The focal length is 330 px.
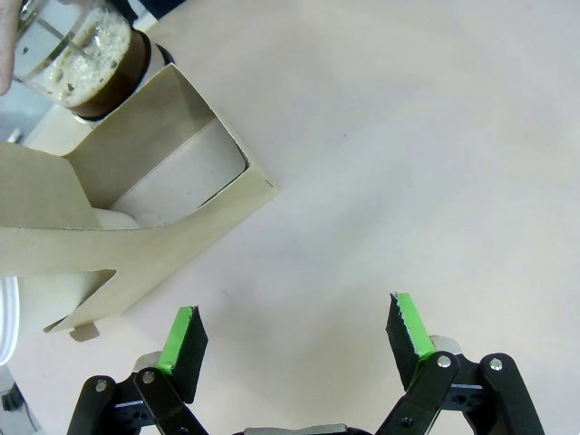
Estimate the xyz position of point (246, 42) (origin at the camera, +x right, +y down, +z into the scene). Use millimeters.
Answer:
(-40, -163, 265)

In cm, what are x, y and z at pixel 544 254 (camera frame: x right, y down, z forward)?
(21.2, 2.7, 21.4)

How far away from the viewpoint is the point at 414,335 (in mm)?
104

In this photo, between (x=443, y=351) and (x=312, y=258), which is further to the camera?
(x=312, y=258)

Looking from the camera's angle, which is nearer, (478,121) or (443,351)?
(443,351)

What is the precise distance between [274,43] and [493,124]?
20.1 cm

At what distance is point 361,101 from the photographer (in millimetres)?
246

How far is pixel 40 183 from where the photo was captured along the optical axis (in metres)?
0.124

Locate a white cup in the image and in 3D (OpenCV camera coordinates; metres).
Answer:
[43, 304], at (-0.128, 0.043, 0.134)

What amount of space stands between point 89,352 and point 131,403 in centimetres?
24.3

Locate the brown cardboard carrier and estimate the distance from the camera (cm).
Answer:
(137,237), 15.8 cm

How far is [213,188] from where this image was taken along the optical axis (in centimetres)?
25.7

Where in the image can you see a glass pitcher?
[77,50]

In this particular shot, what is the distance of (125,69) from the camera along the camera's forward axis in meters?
0.204

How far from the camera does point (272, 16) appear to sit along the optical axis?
0.866 feet

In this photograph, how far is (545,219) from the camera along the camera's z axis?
8.52 inches

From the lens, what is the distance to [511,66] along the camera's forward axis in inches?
9.04

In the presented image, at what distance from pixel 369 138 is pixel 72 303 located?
0.237 metres

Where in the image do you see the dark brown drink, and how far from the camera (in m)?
(122, 76), 0.207 m

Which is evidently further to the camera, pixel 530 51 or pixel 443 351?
pixel 530 51

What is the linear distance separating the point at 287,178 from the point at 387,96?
0.105 metres
